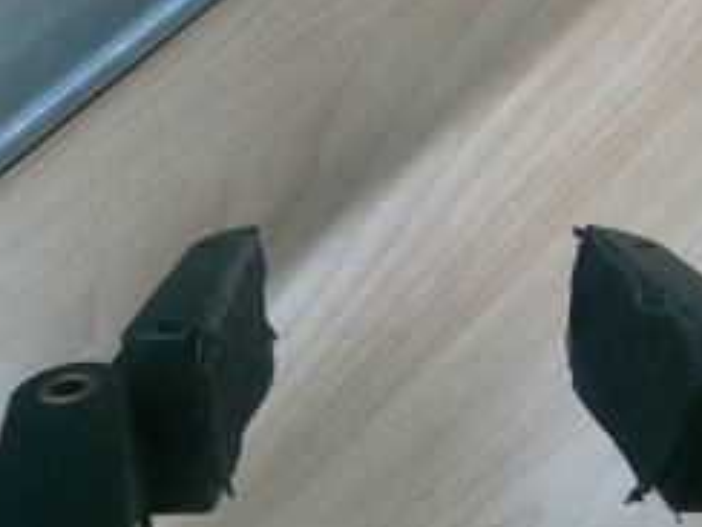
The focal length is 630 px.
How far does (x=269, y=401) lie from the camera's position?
0.174 m

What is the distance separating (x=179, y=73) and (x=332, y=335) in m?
0.099

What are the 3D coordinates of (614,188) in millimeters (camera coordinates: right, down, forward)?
(79, -22, 186)

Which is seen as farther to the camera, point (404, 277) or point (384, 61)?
point (384, 61)

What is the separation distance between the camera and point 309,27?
20.8cm

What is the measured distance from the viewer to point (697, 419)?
0.248 feet

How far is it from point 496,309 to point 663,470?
9.8 cm

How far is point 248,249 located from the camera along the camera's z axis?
102mm

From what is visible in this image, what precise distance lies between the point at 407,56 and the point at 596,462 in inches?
5.31

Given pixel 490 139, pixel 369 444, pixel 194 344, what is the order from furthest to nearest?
pixel 490 139 → pixel 369 444 → pixel 194 344

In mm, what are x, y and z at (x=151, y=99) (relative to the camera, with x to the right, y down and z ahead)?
(-63, -52, 203)

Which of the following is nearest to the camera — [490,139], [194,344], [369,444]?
[194,344]

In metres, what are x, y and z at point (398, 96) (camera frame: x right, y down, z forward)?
(0.015, -0.052, 0.199)

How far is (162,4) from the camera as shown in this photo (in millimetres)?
207

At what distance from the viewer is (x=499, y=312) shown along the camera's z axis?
0.580 feet

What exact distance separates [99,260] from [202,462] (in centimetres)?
12.4

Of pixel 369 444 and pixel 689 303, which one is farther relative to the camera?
pixel 369 444

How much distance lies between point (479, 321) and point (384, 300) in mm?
28

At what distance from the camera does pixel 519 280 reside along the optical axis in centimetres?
17.9

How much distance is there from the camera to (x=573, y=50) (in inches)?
7.87

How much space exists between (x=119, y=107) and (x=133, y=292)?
0.200 ft

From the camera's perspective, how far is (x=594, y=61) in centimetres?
19.8

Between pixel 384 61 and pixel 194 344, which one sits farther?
pixel 384 61
